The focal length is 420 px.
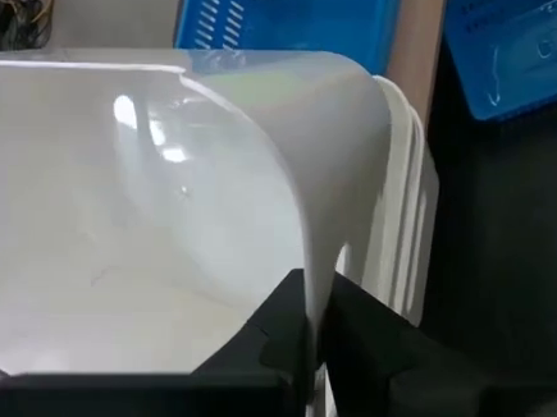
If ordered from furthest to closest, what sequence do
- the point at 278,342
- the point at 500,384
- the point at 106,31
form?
1. the point at 106,31
2. the point at 278,342
3. the point at 500,384

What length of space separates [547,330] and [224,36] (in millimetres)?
374

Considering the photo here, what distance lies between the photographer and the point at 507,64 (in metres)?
0.383

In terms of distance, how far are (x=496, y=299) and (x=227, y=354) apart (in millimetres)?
384

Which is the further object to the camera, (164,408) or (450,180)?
(450,180)

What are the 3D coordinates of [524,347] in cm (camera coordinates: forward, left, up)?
(36.4, -21.8, -12.3)

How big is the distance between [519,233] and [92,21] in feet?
8.405

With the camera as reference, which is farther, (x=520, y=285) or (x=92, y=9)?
(x=92, y=9)

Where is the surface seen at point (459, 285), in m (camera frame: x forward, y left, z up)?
(0.396, -0.173, -0.074)

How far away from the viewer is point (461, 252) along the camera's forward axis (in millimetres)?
398

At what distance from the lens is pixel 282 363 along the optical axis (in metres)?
0.060

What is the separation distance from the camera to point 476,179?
0.397 metres

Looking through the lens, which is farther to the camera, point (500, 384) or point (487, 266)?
point (487, 266)

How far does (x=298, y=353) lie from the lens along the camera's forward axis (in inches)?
2.56

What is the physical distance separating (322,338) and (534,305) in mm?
353

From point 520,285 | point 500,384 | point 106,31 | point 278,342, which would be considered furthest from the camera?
point 106,31

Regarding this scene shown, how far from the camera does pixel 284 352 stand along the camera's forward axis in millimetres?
63

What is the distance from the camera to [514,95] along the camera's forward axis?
1.241 ft

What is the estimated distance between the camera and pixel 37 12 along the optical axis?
8.564ft

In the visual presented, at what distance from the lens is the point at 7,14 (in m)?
2.801

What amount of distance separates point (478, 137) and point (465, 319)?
0.175 metres

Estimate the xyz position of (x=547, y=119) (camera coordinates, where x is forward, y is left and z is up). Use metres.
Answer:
(0.372, -0.242, 0.080)

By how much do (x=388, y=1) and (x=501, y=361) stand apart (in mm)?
319
